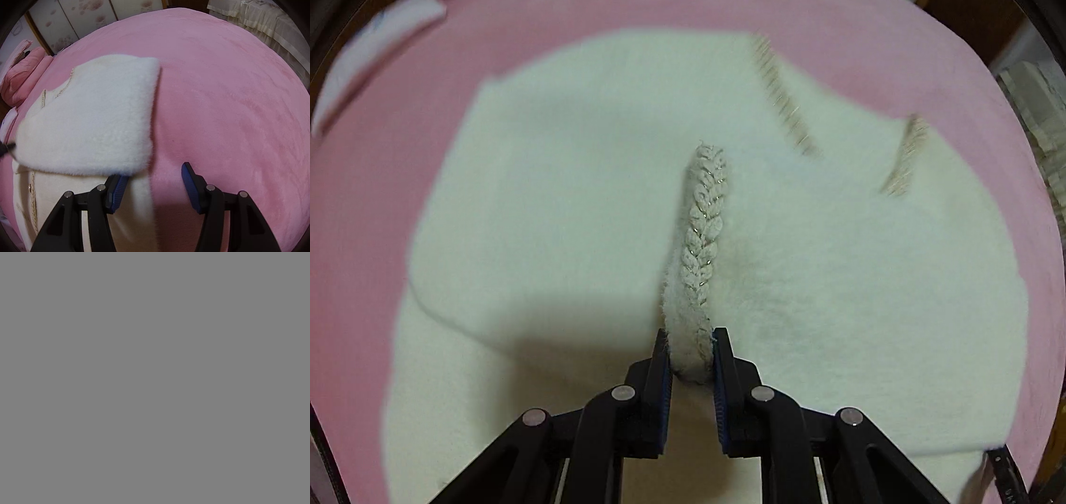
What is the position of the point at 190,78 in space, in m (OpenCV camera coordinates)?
(0.051, -0.078, 0.154)

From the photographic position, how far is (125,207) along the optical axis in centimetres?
9.8

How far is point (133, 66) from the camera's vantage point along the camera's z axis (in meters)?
0.17

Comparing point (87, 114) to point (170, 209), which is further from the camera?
point (87, 114)

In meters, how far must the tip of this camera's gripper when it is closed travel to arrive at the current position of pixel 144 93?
0.09

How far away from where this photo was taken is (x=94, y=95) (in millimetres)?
157

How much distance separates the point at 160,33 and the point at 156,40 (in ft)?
0.18

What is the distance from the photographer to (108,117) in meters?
0.13

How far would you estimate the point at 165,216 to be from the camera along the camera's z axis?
3.67 inches

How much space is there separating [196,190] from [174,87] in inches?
5.06

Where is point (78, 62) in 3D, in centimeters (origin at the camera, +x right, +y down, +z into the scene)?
(-30.4, -27.7, 33.5)

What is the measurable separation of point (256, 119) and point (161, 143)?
0.406ft

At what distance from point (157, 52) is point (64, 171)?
0.898ft

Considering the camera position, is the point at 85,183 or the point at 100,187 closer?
the point at 100,187

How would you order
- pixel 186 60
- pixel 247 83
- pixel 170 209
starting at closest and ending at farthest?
pixel 170 209 → pixel 247 83 → pixel 186 60

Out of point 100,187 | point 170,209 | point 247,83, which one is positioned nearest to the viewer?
point 100,187

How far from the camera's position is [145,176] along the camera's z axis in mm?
110

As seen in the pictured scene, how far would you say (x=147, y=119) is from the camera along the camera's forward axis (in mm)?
128

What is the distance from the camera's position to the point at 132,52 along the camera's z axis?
23.6 cm

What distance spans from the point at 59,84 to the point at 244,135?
20.03 inches

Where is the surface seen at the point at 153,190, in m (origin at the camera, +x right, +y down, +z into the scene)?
(-0.001, 0.056, 0.104)

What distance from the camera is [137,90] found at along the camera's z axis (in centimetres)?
14.3

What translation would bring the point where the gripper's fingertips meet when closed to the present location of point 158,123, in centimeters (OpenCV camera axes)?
(0.3, -4.7, 0.3)

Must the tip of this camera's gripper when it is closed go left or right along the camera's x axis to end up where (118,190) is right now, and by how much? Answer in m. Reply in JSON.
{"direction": "left", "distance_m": 0.028}

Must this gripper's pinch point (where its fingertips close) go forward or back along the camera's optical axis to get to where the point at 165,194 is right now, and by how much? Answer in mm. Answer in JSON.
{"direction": "back", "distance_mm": 27}

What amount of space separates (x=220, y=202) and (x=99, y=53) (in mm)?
465
